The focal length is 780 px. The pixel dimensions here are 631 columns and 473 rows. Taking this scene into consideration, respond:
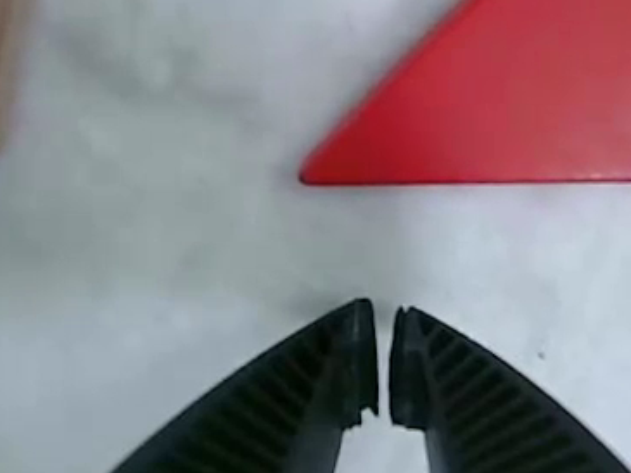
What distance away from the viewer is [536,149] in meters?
0.109

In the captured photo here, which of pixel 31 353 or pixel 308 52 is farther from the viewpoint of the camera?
pixel 31 353

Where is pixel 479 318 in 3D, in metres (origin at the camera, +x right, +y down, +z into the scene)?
(0.027, 0.013, 0.125)

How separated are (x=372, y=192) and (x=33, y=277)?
5.5 centimetres

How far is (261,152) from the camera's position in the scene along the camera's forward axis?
0.118 metres

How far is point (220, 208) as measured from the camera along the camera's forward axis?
12.2 cm

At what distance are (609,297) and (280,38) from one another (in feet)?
0.215

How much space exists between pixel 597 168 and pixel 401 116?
0.097 feet

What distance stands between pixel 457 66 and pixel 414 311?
0.126ft

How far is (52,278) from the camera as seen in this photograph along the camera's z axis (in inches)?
5.08

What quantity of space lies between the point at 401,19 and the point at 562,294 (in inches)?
1.99

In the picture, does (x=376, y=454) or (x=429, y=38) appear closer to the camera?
(x=429, y=38)

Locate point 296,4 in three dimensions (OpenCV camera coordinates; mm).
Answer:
(-3, -32, 109)

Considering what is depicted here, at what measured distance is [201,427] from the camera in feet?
0.326

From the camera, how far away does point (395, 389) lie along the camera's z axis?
11.7 cm

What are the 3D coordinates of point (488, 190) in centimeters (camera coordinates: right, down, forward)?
(2.6, -0.7, 11.7)

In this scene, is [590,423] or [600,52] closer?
[600,52]

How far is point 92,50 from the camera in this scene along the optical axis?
0.375 ft

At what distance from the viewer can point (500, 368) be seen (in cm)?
10.6

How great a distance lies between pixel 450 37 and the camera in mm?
105

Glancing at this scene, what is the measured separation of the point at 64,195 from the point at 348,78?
47mm
